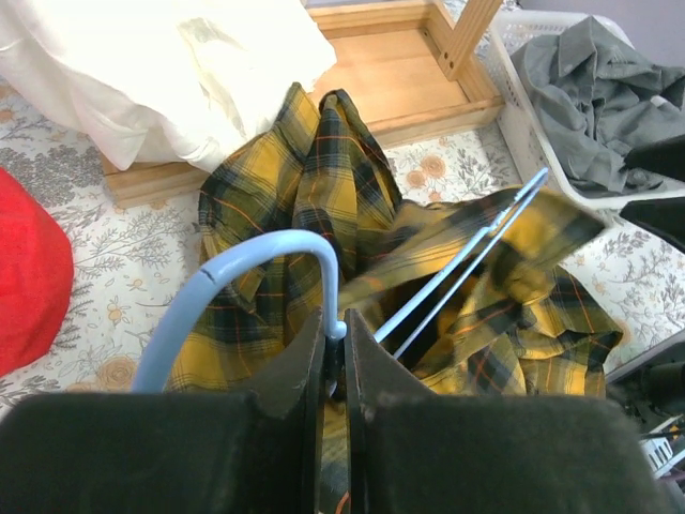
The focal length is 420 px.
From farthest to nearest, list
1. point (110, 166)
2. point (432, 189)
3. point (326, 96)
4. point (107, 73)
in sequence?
1. point (432, 189)
2. point (326, 96)
3. point (110, 166)
4. point (107, 73)

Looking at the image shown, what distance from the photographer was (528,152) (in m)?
0.606

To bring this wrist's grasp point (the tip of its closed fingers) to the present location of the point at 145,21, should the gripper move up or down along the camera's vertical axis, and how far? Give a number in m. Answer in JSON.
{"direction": "up", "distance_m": 0.194}

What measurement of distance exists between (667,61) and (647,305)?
42.2 cm

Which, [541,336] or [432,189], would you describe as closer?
[541,336]

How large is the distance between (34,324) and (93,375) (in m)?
0.075

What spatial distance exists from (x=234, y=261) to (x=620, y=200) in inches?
24.22

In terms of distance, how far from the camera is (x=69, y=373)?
1.392ft

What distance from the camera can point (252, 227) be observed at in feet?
1.549

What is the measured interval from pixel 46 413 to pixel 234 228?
17.67 inches

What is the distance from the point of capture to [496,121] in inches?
26.75

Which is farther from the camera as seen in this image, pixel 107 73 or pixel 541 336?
pixel 541 336

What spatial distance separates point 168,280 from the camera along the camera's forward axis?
1.582ft

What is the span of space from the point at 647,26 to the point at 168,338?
0.935m

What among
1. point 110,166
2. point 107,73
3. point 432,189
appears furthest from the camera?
point 432,189

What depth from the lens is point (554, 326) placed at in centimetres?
52.6

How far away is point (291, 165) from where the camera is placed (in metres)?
0.481

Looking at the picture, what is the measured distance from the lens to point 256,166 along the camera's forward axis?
0.439 meters

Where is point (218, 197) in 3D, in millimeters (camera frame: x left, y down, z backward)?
(133, -69, -437)

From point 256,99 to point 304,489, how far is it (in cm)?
41.9

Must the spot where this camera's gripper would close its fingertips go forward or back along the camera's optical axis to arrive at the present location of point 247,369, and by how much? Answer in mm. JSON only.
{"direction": "forward", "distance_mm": 268}

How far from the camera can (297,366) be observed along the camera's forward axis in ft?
0.297

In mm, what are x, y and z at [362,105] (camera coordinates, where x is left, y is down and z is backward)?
(-26, -242, -637)

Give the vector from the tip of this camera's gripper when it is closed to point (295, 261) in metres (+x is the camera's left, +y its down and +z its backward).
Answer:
(0.050, -0.020, -0.304)

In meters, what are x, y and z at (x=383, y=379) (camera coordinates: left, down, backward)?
(-0.008, 0.023, -0.083)

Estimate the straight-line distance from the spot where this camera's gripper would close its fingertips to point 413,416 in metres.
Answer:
0.117

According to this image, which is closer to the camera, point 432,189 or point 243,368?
point 243,368
